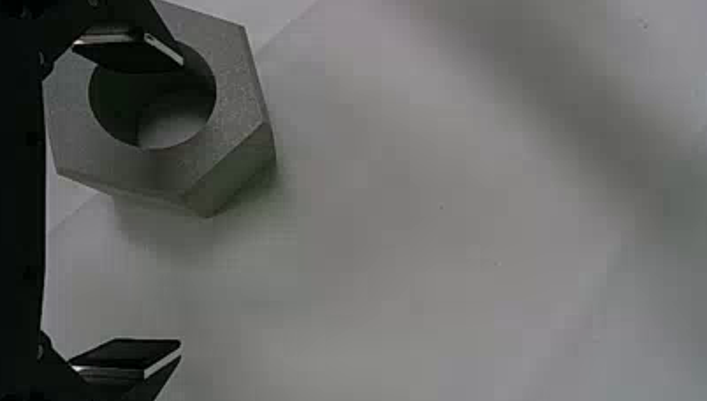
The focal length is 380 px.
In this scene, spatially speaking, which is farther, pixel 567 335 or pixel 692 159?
pixel 692 159

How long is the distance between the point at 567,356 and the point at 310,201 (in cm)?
18.5

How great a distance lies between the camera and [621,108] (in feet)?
0.88

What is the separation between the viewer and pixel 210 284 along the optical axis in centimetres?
22.0

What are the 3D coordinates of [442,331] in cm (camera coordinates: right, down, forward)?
(5.3, 7.9, 22.5)

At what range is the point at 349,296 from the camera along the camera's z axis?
0.23 metres

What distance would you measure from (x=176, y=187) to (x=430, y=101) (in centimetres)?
16.6

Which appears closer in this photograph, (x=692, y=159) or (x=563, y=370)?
(x=563, y=370)

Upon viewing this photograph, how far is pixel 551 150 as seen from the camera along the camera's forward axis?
0.26 metres

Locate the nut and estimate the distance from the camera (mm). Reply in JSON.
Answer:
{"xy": [238, 92], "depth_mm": 178}

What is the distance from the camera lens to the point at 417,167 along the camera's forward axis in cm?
24.4

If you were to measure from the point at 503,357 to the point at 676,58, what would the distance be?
0.26 m

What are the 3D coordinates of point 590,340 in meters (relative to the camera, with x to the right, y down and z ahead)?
(0.148, 0.088, 0.231)

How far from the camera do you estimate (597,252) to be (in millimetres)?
244

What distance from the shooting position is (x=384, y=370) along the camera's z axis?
0.22 meters

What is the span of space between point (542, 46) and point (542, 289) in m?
0.17

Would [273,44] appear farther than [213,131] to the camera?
Yes

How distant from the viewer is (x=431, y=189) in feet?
0.80
